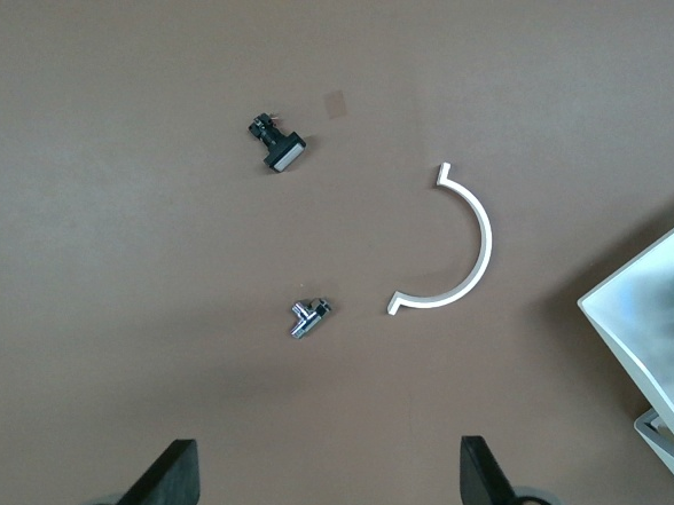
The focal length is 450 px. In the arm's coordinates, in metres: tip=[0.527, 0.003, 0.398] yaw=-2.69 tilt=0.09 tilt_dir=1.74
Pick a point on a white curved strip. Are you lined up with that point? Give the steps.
White curved strip: pixel (454, 294)
Where the gripper would land: (360, 272)
Error right in the picture ≈ 0.115 m
Error up in the picture ≈ -0.028 m
Picture right, in the arm's axes = (cos(yaw), sin(yaw)) = (cos(-2.69), sin(-2.69)) = (-0.900, -0.436)
Picture up, in the arm's axes = (-sin(yaw), cos(yaw)) = (0.436, -0.900)
Move = error right × picture right + error up × picture up = 0.115 × (-0.900, -0.436) + (-0.028) × (0.436, -0.900) = (-0.116, -0.025) m
Target = tip + move = (0.527, 0.003) + (-0.116, -0.025) = (0.411, -0.022) m
Distance to move = √((-0.116)² + (-0.025)²) = 0.119 m
Lined up (within 0.02 m)? 0.119 ≥ 0.02, so no
